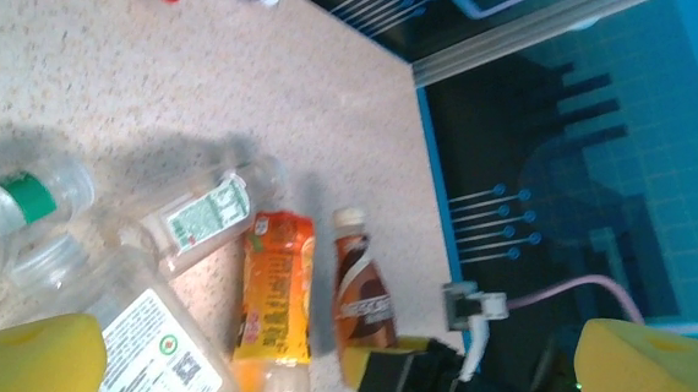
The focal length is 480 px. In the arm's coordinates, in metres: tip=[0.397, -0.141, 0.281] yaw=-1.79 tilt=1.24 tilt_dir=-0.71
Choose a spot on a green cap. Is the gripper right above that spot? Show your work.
Green cap: at (32, 196)
Spot straight below the gripper: left of the picture
Error right in the picture ≈ 0.008 m
Error up in the picture ≈ 0.096 m
Picture right, in the arm's axes = (cos(yaw), sin(yaw)) = (cos(-1.79), sin(-1.79)) = (-0.217, -0.976)
Picture up, in the arm's axes = (-sin(yaw), cos(yaw)) = (0.976, -0.217)
Move = error right × picture right + error up × picture up = 0.008 × (-0.217, -0.976) + 0.096 × (0.976, -0.217) = (0.092, -0.029) m
New position = tip + move = (0.397, -0.141) + (0.092, -0.029) = (0.489, -0.170) m
Distance to move = √(0.092² + (-0.029)²) = 0.096 m
Lined up (within 0.02 m)? 0.096 ≥ 0.02, so no
